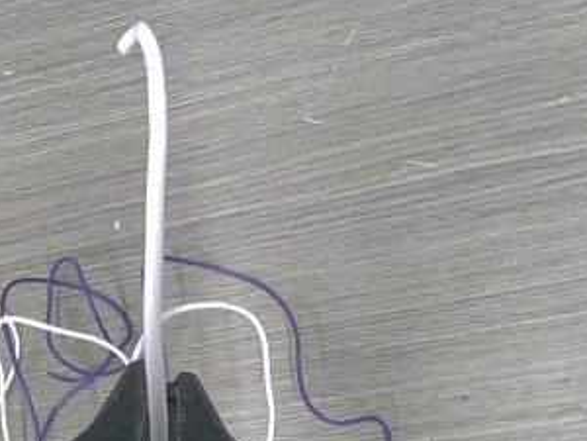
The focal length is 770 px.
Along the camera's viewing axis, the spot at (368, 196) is 0.327m out.
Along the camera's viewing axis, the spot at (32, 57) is 0.349m out.
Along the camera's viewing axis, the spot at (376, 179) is 0.328m out.
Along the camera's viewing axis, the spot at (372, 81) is 0.334m out.
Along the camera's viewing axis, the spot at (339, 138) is 0.331m out.
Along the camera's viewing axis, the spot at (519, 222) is 0.320m out.
